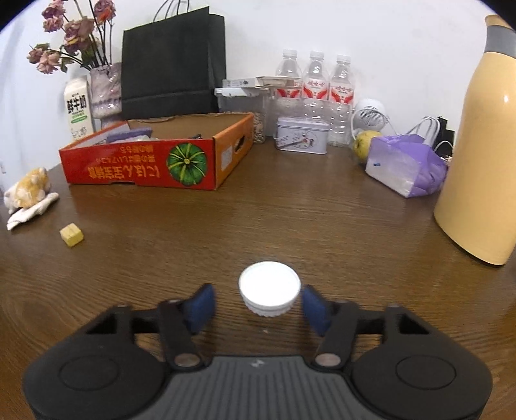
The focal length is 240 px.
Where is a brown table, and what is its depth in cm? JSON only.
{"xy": [322, 220], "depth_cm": 25.5}
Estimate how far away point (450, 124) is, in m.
0.441
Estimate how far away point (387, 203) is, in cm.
29.3
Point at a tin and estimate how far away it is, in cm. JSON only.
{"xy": [303, 137], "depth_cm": 44.0}
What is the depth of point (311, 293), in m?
0.118
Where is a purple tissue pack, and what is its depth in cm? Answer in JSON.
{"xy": [406, 168], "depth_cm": 29.8}
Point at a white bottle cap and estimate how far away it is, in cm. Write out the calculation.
Pixel: (269, 285)
Endpoints: (243, 301), (297, 274)
Apparent size = sqrt((297 - 243)**2 + (301 - 274)**2) = 60 px
Actual size ~ 4.1 cm
Distance = focal length * actual size / apparent size = 240 * 4.1 / 60 = 16.4 cm
